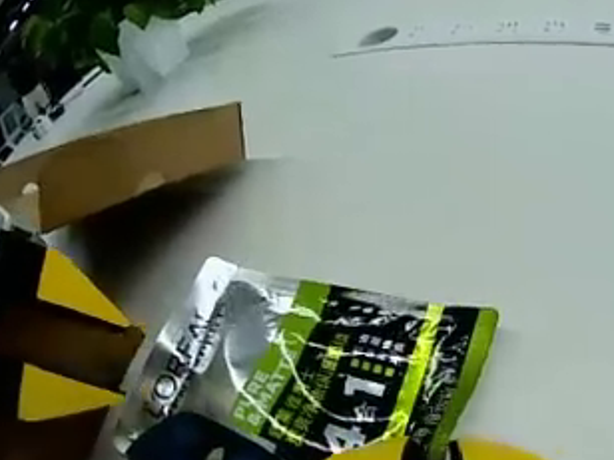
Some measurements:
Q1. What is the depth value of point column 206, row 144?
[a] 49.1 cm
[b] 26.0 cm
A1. [b]

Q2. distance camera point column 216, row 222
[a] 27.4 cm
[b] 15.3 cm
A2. [a]

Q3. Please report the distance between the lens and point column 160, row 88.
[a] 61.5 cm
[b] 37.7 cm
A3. [a]

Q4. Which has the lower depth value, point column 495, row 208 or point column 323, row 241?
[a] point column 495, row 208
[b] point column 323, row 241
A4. [a]

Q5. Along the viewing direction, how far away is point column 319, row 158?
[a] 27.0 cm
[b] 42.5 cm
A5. [a]

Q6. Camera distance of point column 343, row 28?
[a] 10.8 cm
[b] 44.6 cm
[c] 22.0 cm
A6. [b]

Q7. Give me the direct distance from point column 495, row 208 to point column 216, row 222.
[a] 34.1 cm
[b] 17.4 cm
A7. [b]

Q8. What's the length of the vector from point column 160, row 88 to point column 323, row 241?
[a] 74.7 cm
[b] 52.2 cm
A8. [b]

